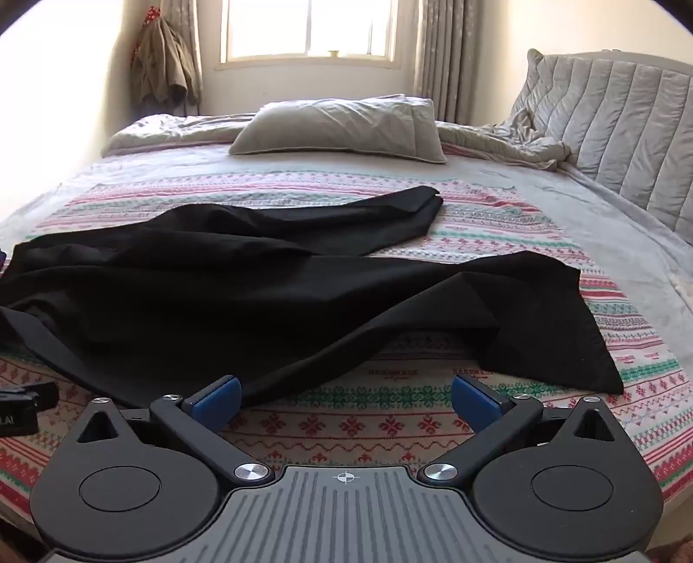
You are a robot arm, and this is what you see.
i need the depth for the surface at (568, 163)
About 1012 mm.
Determine the additional camera distance of the surface at (587, 194) over the surface at (365, 301).
About 565 mm.
Please compute the straight-line distance between the surface at (587, 194) and the surface at (365, 301).
About 1036 mm.
Depth of the surface at (383, 255) from the viewer?
About 395 mm.
Please tell me the depth of the surface at (499, 79) as seen from the camera.
About 1715 mm.
Does the surface at (318, 222) lie farther from the camera than the surface at (528, 431)? Return a boolean.
True
Estimate the true distance between the surface at (568, 163) and the surface at (528, 431).
About 1403 mm.
